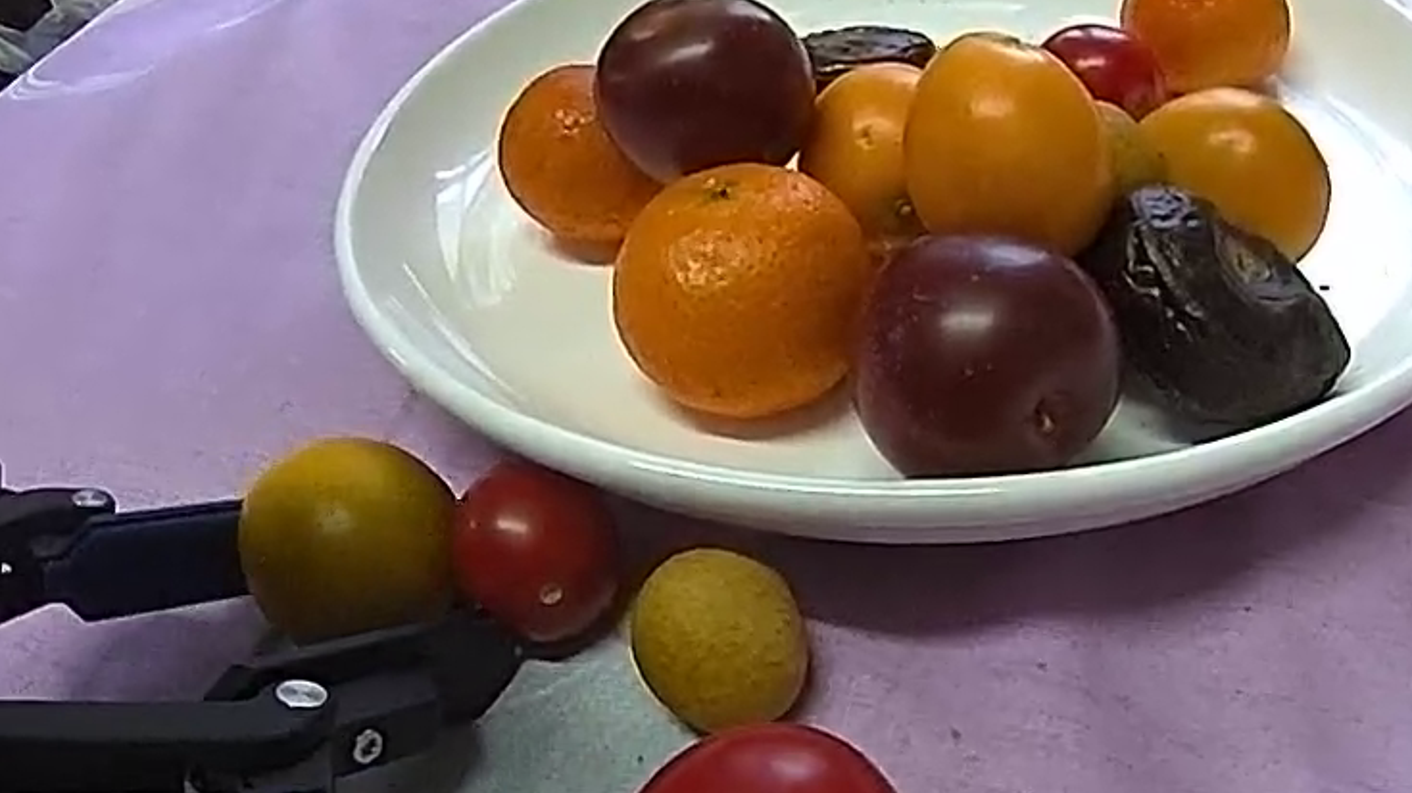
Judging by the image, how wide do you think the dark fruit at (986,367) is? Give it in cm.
Looks like 3.6 cm.
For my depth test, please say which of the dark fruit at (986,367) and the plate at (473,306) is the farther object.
The plate is further.
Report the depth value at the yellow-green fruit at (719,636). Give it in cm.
Depth: 16.2 cm.
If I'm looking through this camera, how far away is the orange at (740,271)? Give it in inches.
About 7.3 in from the camera.
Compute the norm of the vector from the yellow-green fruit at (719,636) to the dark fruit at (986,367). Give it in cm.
Roughly 5.1 cm in a straight line.
